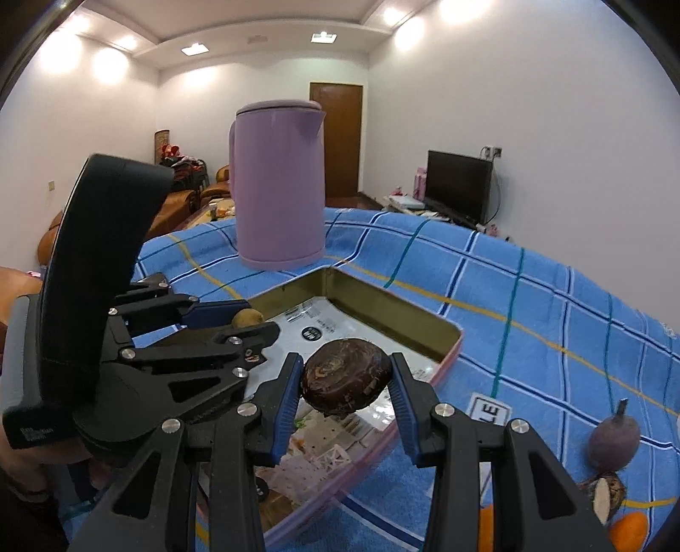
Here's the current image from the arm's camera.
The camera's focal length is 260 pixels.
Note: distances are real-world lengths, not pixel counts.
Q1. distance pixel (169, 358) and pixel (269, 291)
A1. roughly 12.9 cm

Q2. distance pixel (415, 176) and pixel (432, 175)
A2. roughly 61.5 cm

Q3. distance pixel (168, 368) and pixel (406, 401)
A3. roughly 10.2 cm

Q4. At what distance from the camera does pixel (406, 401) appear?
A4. roughly 8.4 cm

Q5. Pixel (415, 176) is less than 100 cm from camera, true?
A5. no

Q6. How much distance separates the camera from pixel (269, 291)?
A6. roughly 22.0 cm

